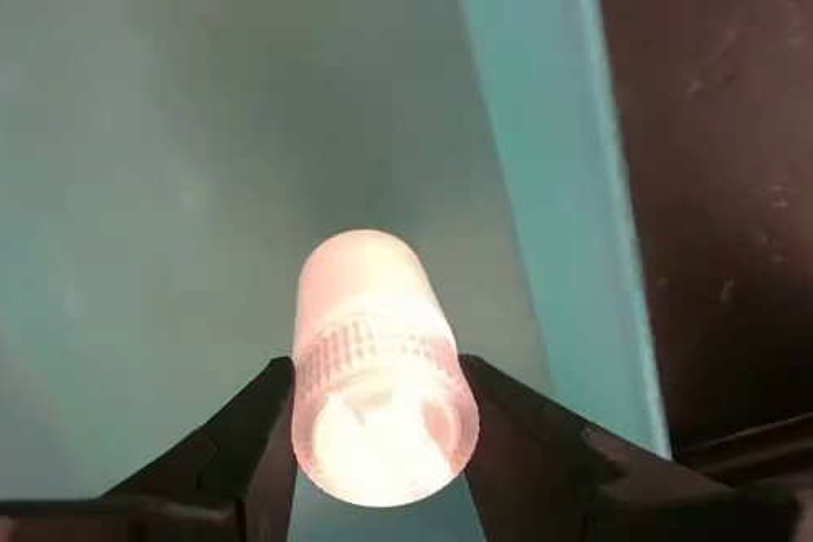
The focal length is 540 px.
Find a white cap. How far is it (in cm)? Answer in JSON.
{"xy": [377, 337], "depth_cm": 9.5}
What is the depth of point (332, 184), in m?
0.154
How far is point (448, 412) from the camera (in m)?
0.089
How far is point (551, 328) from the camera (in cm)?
16.3
